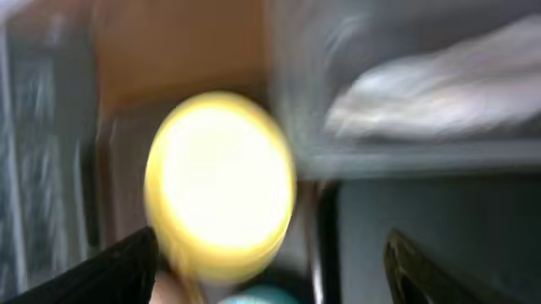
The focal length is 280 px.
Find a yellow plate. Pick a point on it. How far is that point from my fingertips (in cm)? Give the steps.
Where the fingertips would meet: pixel (267, 251), depth ~ 9.5 cm
Yellow plate: pixel (221, 176), depth ~ 31.1 cm
Forward = object depth - fingertip depth = 31.1 - 9.5 = 21.6 cm
Right of the fingertips ~ -5.3 cm
Down from the fingertips ~ -0.6 cm
Distance = sqrt(forward**2 + right**2 + down**2) = sqrt(21.6**2 + (-5.3)**2 + (-0.6)**2) = 22.2 cm
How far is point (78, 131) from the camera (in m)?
0.37
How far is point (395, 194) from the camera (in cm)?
24.4
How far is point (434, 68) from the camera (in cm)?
21.5
